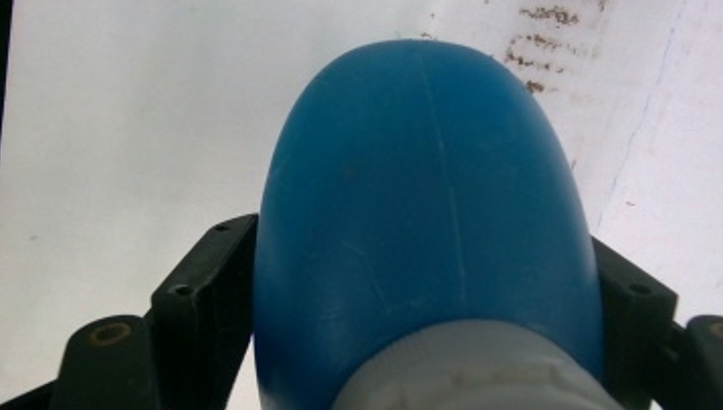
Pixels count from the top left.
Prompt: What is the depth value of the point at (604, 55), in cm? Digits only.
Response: 21.8

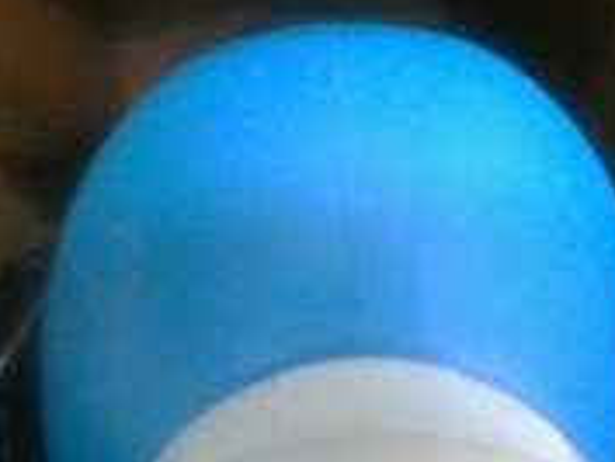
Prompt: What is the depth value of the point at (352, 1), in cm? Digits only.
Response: 20.5

